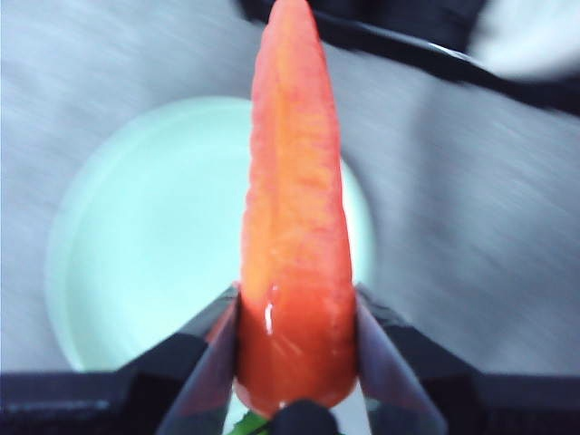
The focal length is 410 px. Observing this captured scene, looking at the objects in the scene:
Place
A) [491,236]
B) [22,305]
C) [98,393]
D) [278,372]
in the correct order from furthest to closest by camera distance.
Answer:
[22,305]
[491,236]
[278,372]
[98,393]

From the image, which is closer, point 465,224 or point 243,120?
point 465,224

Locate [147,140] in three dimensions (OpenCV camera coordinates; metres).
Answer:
(-0.115, -0.058, 0.315)

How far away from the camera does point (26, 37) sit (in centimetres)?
38.3

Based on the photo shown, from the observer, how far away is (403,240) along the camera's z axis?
250mm

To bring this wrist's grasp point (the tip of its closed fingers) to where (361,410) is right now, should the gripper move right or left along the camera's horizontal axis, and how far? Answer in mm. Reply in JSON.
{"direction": "right", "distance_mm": 35}

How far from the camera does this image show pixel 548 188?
0.795ft

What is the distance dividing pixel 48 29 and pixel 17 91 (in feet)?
0.223

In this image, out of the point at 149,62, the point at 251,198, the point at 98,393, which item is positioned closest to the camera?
the point at 98,393

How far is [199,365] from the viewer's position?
0.085 meters

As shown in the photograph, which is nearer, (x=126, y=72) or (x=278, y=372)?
(x=278, y=372)

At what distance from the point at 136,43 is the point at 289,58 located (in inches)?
10.30

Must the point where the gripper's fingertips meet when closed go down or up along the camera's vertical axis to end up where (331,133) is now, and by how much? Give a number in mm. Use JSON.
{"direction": "up", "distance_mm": 54}

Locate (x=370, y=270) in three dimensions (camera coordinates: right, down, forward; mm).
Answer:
(44, 33, 248)

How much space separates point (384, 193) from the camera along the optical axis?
0.860 feet

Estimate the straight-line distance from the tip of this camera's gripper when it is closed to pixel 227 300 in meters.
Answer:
0.023

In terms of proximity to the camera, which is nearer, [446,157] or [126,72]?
[446,157]

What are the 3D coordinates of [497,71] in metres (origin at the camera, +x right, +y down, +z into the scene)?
(0.111, -0.081, 0.228)

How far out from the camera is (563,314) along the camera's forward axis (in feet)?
0.718

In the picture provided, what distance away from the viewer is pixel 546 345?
0.215 meters

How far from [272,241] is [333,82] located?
0.684ft

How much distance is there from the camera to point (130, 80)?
0.338m

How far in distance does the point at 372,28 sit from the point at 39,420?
0.284 meters

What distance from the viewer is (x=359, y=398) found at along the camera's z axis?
0.226 metres

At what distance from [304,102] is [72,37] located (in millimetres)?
332

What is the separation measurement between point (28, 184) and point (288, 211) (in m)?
0.292

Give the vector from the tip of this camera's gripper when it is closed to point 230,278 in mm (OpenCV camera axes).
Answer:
(-43, 15, 130)
